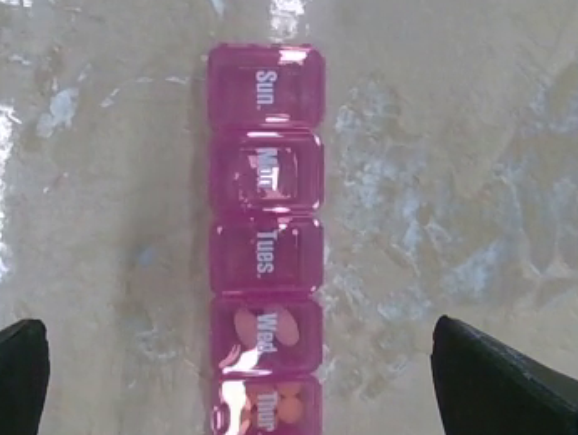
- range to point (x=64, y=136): 0.232 m
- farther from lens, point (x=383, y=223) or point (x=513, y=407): Point (x=383, y=223)
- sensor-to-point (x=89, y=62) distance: 0.232 m
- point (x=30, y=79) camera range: 0.229 m
